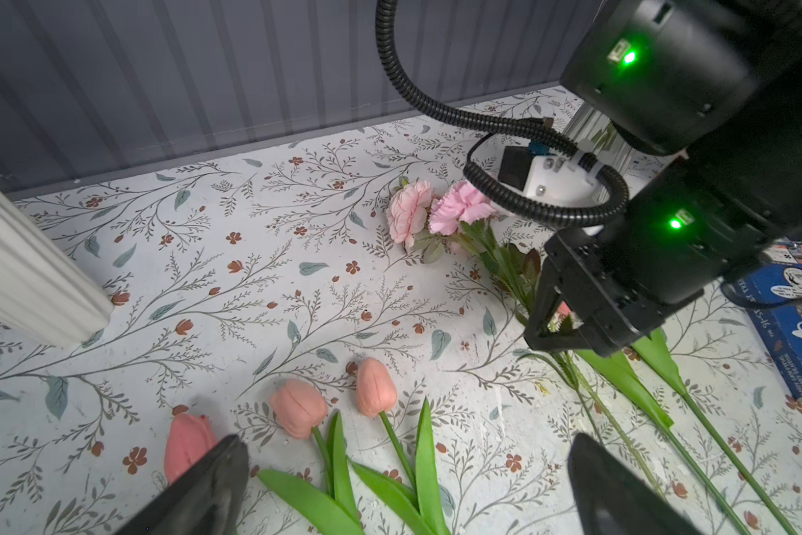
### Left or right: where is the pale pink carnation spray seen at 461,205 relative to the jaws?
Compared with the jaws, the pale pink carnation spray seen at 461,205 is off to the right.

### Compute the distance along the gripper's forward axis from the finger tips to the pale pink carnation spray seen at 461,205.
The fingertips would draw level with the pale pink carnation spray seen at 461,205 after a forward move of 11.1 inches.

